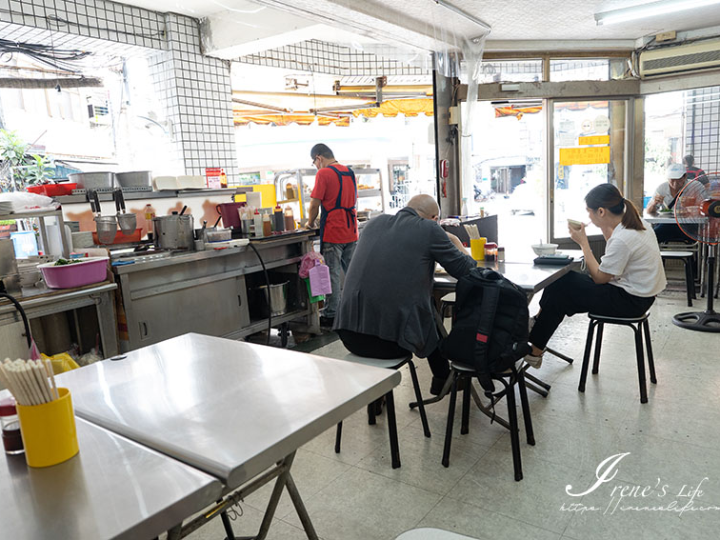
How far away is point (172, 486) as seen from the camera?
1080mm

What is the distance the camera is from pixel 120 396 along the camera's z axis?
5.14 ft

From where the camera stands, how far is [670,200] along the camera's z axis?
6.39m

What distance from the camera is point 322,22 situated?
5.09 m

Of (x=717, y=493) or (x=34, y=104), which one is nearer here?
(x=717, y=493)

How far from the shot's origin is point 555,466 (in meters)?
2.64

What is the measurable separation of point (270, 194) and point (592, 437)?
5.13 meters

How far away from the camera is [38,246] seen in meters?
3.91

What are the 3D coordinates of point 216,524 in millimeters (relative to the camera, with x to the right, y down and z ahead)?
(-610, 1082, 2320)

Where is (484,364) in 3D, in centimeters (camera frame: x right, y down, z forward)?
(58, 44, 253)

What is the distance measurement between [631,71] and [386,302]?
20.2ft

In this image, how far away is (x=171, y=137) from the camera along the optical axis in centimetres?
553

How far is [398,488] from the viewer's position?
2.53 m

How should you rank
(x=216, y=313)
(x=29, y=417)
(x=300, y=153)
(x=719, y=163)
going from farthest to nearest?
(x=300, y=153) → (x=719, y=163) → (x=216, y=313) → (x=29, y=417)

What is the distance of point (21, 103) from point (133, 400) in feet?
17.0

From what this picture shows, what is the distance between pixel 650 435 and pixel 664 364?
127 cm

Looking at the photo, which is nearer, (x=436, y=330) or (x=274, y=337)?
(x=436, y=330)

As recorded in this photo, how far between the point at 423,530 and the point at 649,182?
7.29m

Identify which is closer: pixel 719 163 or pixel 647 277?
pixel 647 277

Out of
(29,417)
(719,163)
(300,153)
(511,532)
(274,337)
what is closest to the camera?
(29,417)

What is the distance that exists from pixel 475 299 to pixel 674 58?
19.7 feet

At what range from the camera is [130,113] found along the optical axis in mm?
5813

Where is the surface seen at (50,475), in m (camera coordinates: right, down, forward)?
(-0.66, 0.44, 1.16)
